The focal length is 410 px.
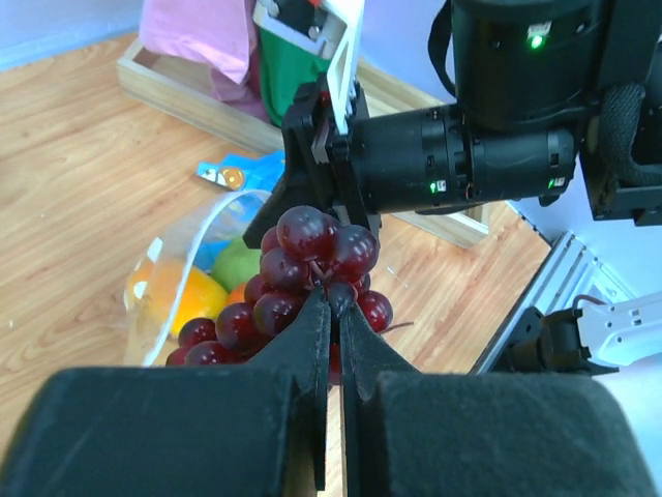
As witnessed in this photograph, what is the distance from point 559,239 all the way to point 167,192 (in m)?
0.685

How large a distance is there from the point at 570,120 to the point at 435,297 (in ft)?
1.434

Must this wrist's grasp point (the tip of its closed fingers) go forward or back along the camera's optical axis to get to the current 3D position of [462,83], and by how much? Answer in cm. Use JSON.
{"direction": "forward", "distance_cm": 2.6}

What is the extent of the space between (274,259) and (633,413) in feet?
2.421

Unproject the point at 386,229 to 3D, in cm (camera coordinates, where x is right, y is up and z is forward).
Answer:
(7.5, 3.5, 61.7)

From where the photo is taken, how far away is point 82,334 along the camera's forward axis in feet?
1.377

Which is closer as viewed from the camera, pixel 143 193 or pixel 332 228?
pixel 332 228

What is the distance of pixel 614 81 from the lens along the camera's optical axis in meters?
0.161

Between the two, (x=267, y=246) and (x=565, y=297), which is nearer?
(x=267, y=246)

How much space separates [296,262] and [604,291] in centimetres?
78.0

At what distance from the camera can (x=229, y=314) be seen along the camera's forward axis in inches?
5.77

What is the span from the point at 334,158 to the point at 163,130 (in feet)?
1.462

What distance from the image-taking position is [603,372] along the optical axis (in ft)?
1.532

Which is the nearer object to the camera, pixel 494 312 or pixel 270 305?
pixel 270 305

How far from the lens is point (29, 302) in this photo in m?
0.415

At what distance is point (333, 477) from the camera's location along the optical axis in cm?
44.2

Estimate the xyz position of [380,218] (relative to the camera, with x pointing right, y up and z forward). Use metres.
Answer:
(0.026, 0.020, 0.250)

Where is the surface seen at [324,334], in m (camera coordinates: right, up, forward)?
(-0.003, -0.021, 0.102)

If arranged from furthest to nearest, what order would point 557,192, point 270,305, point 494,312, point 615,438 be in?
point 494,312, point 557,192, point 270,305, point 615,438

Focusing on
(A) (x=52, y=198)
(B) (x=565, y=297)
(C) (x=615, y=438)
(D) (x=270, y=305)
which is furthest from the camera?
(B) (x=565, y=297)

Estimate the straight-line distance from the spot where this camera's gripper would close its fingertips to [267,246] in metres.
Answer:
0.034

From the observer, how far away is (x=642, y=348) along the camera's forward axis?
412 mm

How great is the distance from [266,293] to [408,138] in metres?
0.115

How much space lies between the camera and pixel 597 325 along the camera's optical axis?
1.470 ft

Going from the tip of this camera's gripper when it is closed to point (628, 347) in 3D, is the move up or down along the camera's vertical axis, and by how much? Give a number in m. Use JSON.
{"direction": "down", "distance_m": 0.082}

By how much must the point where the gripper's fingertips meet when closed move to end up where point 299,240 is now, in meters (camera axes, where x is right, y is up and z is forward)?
(-0.012, 0.022, -0.011)

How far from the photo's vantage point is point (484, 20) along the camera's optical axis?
14.2 centimetres
